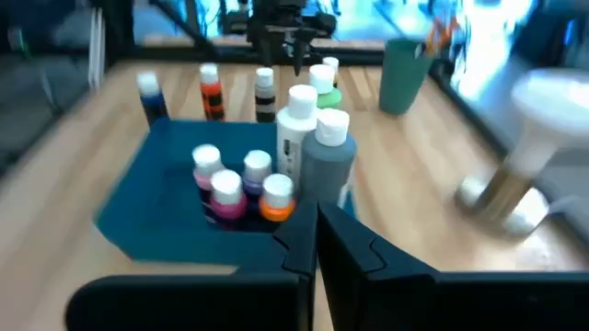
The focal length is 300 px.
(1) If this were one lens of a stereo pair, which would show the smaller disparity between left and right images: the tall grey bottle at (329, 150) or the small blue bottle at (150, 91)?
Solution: the small blue bottle
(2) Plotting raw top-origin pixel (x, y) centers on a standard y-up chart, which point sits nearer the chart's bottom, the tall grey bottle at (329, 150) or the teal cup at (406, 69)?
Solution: the teal cup
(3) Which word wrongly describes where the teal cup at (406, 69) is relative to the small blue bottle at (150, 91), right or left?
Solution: left
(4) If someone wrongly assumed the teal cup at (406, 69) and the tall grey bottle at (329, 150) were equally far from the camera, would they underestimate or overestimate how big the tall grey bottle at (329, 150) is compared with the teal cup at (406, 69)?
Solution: overestimate
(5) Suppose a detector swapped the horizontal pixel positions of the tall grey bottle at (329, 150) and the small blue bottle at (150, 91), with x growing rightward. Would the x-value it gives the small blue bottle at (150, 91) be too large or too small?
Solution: too large
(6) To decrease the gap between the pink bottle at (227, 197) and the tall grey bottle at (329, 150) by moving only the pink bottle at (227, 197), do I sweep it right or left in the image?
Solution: right
